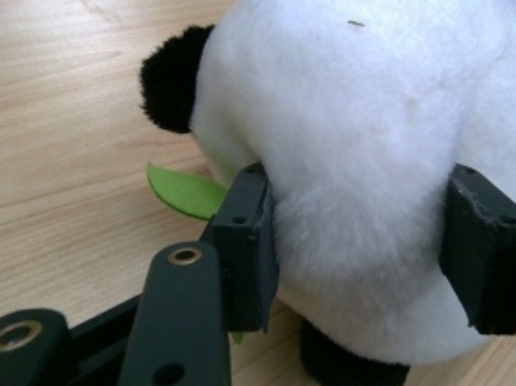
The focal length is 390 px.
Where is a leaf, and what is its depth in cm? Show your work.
Location: (184, 191)
Opposite edges: (176, 210), (189, 172)
Size in pixels = √((189 - 176)² + (210 - 172)²) = 40 px
Physical size ≈ 1.7 cm
Distance = focal length · physical size / size in pixels = 390 · 1.7 / 40 = 16.6 cm
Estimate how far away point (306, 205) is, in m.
0.099
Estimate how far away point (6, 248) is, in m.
0.134
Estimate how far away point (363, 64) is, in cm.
10.3
